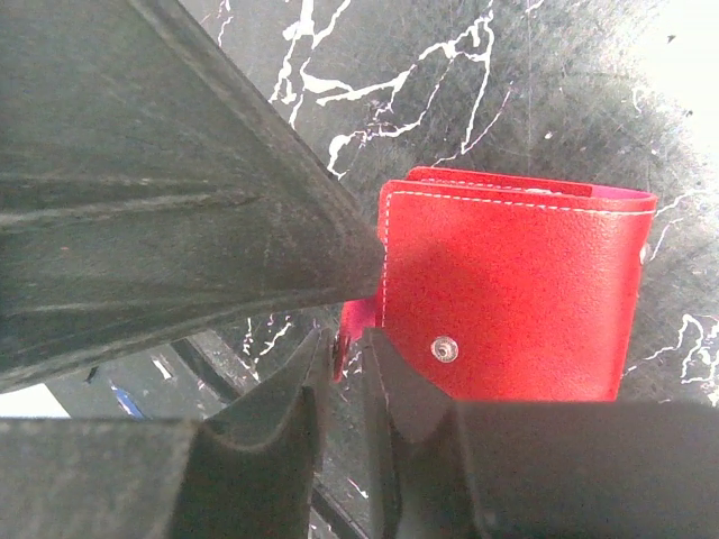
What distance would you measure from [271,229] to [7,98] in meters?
0.041

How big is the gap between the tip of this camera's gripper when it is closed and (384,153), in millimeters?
68

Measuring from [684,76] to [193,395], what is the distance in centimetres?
25.3

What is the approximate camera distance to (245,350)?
23.2 centimetres

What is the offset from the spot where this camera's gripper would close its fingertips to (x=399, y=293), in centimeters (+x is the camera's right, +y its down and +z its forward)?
(1.7, -1.3, 1.0)

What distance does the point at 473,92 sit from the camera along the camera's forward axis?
15.4 cm

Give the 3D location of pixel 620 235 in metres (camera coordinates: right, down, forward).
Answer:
(0.068, -0.009, 0.127)

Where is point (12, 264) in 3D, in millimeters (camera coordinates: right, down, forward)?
(-50, -1, 69)

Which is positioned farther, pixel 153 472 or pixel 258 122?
pixel 258 122

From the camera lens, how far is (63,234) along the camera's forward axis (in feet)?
0.230

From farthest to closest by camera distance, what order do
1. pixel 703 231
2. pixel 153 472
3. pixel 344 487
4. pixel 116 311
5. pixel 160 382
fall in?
pixel 160 382 > pixel 344 487 > pixel 703 231 > pixel 116 311 > pixel 153 472

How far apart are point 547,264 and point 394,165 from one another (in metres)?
0.065

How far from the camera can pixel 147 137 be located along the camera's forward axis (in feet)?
0.225

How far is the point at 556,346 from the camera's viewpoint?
0.142m

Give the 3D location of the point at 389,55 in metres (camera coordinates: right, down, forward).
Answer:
(0.010, -0.072, 0.164)

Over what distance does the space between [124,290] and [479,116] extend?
4.72 inches

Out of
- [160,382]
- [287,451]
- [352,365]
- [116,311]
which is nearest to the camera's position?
[287,451]

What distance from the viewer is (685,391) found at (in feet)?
0.481

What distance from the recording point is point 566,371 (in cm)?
14.3

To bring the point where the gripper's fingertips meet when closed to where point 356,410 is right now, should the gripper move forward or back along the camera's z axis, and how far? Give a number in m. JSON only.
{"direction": "forward", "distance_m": 0.059}

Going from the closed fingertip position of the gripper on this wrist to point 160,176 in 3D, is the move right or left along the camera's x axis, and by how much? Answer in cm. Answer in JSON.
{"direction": "left", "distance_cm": 2.5}

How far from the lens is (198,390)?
0.263 m

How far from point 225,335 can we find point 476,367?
5.18 inches

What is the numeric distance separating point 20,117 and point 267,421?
5.4 centimetres

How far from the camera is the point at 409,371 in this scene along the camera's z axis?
10.2cm

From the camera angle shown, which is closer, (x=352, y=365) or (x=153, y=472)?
(x=153, y=472)
